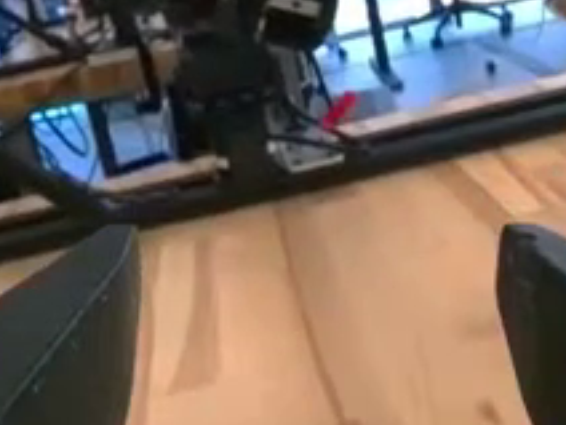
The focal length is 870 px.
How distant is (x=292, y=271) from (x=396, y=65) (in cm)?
417.9

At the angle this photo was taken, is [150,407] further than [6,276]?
No

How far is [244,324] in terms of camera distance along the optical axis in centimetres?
57.2

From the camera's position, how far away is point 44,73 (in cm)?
172.9

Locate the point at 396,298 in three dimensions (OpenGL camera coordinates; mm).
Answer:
(71, -53, -561)

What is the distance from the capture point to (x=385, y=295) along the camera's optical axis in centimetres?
56.8

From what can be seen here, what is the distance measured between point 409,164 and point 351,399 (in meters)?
0.356

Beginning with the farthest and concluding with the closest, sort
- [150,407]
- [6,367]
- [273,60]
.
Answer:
[273,60] → [150,407] → [6,367]

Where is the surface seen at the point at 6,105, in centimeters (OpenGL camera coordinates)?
(-56.3, 21.8, -174.3)

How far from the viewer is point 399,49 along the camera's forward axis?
15.631 feet

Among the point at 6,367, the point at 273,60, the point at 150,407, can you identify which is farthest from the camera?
the point at 273,60

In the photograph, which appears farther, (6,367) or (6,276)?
(6,276)

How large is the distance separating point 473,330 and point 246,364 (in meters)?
0.133

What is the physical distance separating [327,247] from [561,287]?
1.854 feet

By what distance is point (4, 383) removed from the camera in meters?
0.067

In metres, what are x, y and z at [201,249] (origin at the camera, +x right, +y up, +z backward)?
(-0.066, -0.029, -0.706)

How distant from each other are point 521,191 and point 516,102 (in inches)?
7.27

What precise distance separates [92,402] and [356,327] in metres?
0.464

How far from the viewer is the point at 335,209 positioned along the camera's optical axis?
2.397 feet

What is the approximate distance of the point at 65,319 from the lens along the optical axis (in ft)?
0.258

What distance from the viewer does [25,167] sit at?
0.748 meters

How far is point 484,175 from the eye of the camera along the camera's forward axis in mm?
735

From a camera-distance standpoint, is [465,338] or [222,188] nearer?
[465,338]
